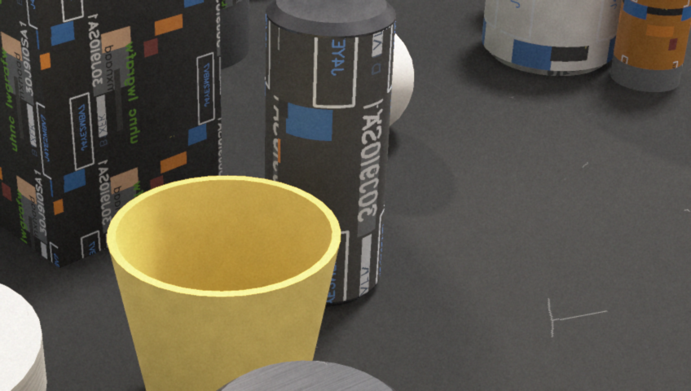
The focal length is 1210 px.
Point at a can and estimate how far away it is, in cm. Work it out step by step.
Position in the image: (333, 120)
Edges: (265, 152), (387, 153)
Apparent span = sqrt((387 - 265)**2 + (153 - 152)**2) = 122 px
True span ~ 5.2 cm
Distance = focal length * true span / apparent span = 1210 * 5.2 / 122 = 51.6 cm
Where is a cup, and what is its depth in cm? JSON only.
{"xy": [222, 256], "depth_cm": 48.3}
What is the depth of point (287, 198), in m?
0.468
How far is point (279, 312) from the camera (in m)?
0.415
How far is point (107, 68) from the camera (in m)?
0.532
